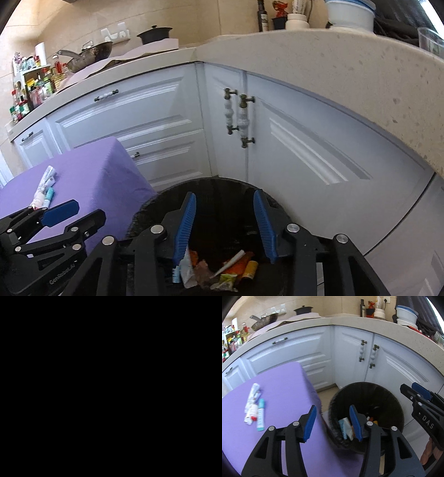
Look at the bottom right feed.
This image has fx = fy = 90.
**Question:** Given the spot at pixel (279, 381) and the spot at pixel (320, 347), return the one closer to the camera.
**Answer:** The spot at pixel (279, 381).

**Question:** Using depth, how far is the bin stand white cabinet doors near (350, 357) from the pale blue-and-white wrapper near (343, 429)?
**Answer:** 421 mm.

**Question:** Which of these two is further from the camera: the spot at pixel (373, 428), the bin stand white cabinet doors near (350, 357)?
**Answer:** The bin stand white cabinet doors near (350, 357).

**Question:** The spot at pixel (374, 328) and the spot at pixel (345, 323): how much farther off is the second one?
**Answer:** 151 mm.

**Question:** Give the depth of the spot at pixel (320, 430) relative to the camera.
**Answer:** 138 mm.

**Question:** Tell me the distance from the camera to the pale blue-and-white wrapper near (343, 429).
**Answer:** 312 mm.

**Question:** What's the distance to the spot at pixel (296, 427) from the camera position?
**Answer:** 68 mm.

